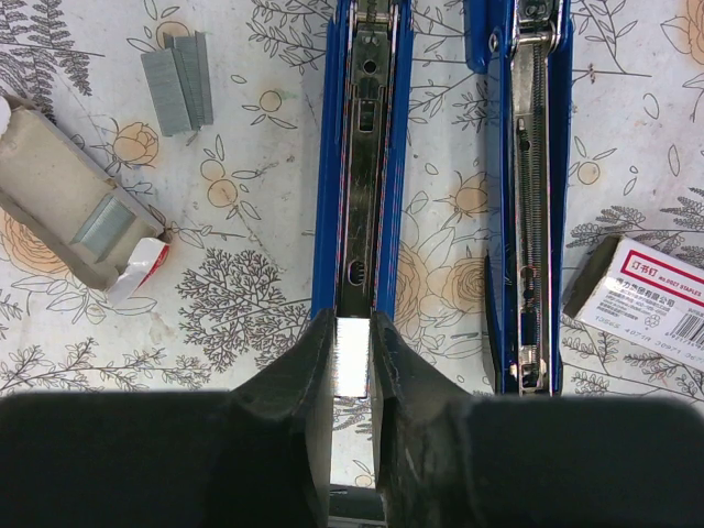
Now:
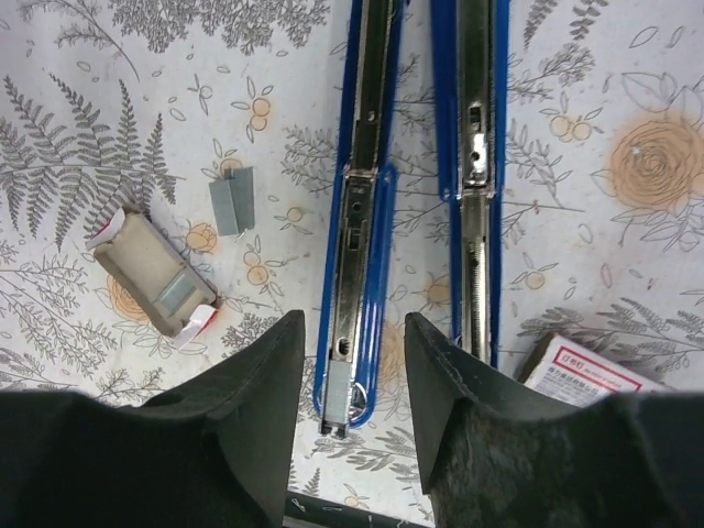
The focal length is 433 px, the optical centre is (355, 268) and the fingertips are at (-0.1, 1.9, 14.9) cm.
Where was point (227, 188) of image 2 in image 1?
[170, 61]
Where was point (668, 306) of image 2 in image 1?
out of view
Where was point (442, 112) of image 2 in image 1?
out of view
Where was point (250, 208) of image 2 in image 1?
[205, 94]
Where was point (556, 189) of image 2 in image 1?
[616, 48]
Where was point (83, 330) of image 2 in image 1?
out of view
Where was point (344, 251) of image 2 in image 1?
[354, 133]
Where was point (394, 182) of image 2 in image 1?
[411, 41]
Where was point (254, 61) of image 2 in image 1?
out of view
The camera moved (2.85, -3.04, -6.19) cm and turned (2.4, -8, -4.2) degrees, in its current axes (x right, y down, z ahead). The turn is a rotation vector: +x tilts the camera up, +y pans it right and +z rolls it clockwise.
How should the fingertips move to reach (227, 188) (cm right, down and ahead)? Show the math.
Same point in image 1: (170, 61)
Lens distortion: small
With the camera's turn undone = (170, 61) rotated by (-2.4, 8, 4.2) degrees = (254, 82)
Disparity in y = 82 − 188 = -106 px
Pixels from centre = 82 − 268 = -186 px
Depth = (focal length × move down − pixels from centre × move ahead) / disparity = (433 × (-3.04) − (-186) × (-6.19)) / (-106) = (-1316.32 − 1151.34) / (-106) = -2467.66 / (-106) = 23.3 cm
Right of the camera = (x − centre x) × depth / focal length = (227 − 355) × 23.3 / 433 = -6.9 cm
Down from the camera = (y − centre y) × depth / focal length = (188 − 268) × 23.3 / 433 = -4.3 cm
Offset = (right, down, depth) − fingertips = (-6.9, -4.3, 23.3) − (-0.1, 1.9, 14.9) = (-6.8, -6.2, 8.4) cm
Between the fingers? no
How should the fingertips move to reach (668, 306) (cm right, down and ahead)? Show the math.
Same point in image 1: out of view, so can't triangulate
Estimated depth ≈ 21.6 cm
Right of the camera ≈ 15.8 cm
Down from the camera ≈ 1.9 cm
Offset = (right, down, depth) − fingertips = (15.8, 1.9, 21.6) − (-0.1, 1.9, 14.9) = (15.9, 0.0, 6.7) cm
Between the fingers? no
